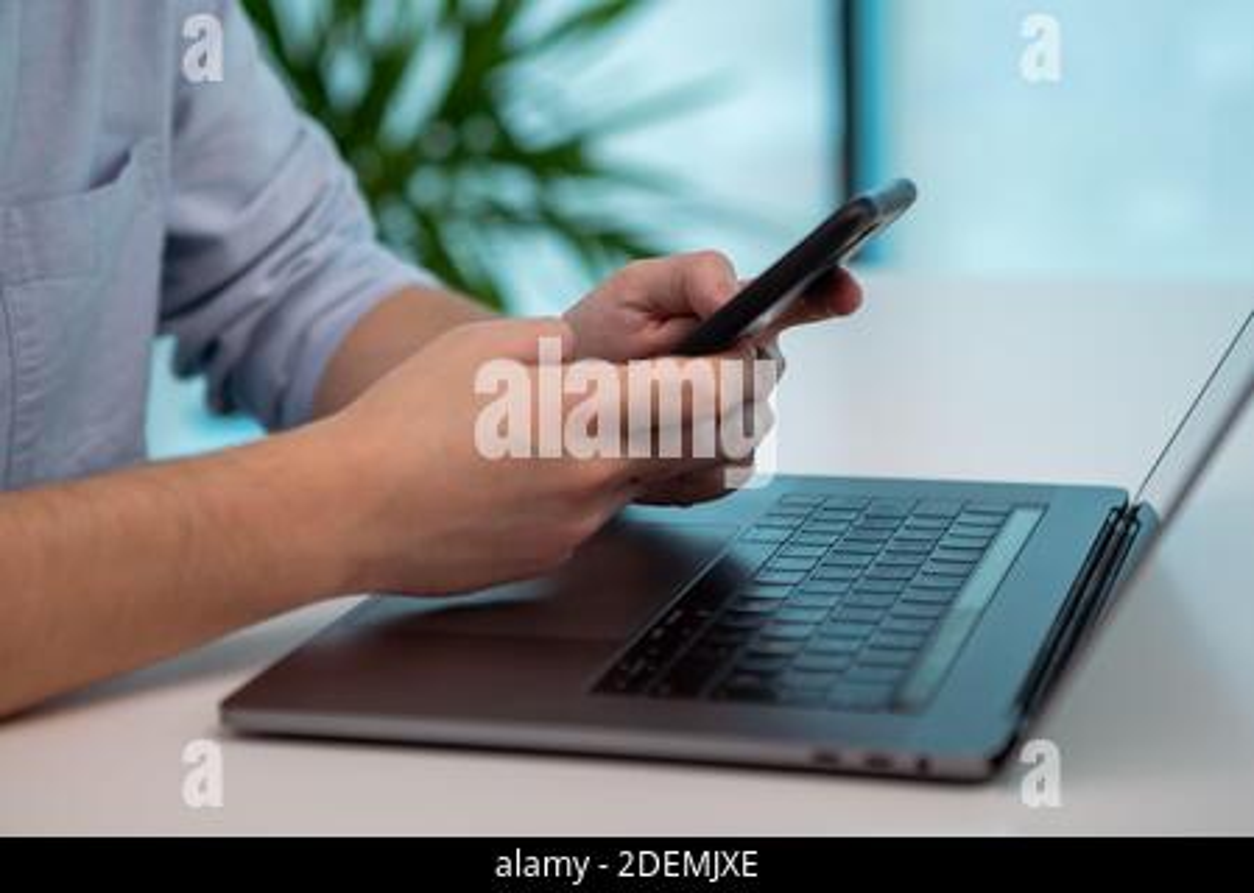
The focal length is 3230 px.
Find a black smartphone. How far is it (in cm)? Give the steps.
Location: (802, 269)
Opposite edges: (680, 355), (911, 182)
Size in the image = sqrt((911 - 680)^2 + (355 - 182)^2) = 289 px
Actual size: about 10.8 cm
Depth = focal length * actual size / size in the image = 3230 * 10.8 / 289 = 120.7 cm
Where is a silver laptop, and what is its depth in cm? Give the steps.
Location: (769, 626)
Opposite edges: (233, 726), (1179, 509)
Size in the image = sqrt((1179 - 233)^2 + (726 - 509)^2) = 971 px
Actual size: about 34.8 cm
Depth = focal length * actual size / size in the image = 3230 * 34.8 / 971 = 115.8 cm
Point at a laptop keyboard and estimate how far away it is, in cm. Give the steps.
Location: (830, 606)
Opposite edges: (601, 685), (1043, 512)
Size in the image = sqrt((1043 - 601)^2 + (685 - 512)^2) = 475 px
Actual size: about 17.3 cm
Depth = focal length * actual size / size in the image = 3230 * 17.3 / 475 = 117.6 cm
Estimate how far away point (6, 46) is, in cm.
145.2
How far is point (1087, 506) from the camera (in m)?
1.320
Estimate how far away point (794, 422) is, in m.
1.581
